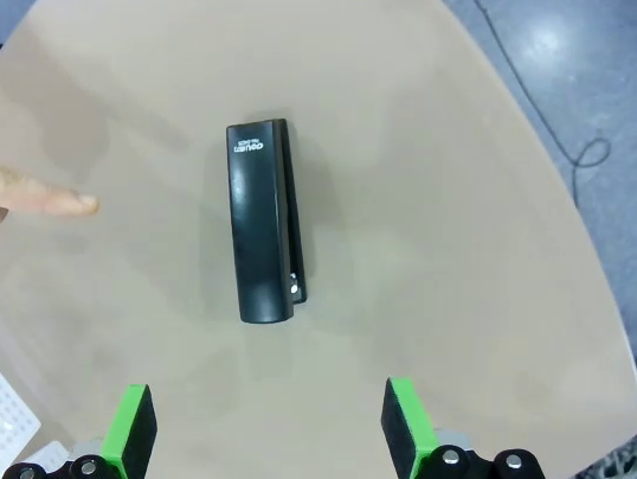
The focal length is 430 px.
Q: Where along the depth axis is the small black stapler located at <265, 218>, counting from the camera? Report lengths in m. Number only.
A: 0.227
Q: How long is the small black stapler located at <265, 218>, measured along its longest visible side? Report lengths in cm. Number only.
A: 11.0
